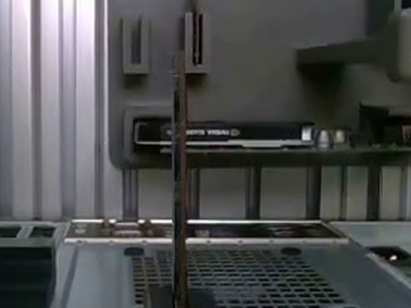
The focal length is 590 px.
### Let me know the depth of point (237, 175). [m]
0.382 m

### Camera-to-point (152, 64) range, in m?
0.358 m

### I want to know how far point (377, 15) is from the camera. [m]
0.360 m

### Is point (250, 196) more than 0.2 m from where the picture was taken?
yes

